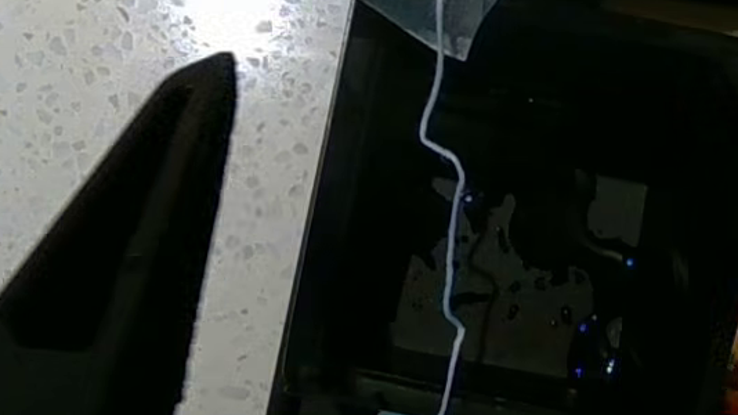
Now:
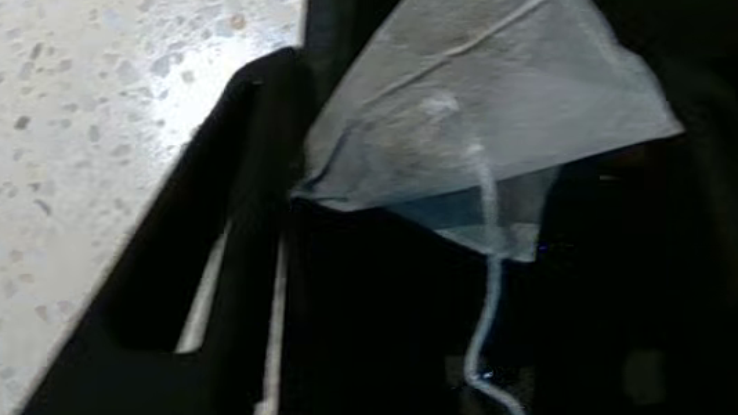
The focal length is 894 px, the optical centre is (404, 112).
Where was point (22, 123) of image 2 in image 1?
out of view
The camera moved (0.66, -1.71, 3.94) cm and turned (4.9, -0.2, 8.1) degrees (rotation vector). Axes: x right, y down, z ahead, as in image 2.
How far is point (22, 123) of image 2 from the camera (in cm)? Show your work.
In image 1: out of view, so can't triangulate
Estimated depth ~ 21.4 cm
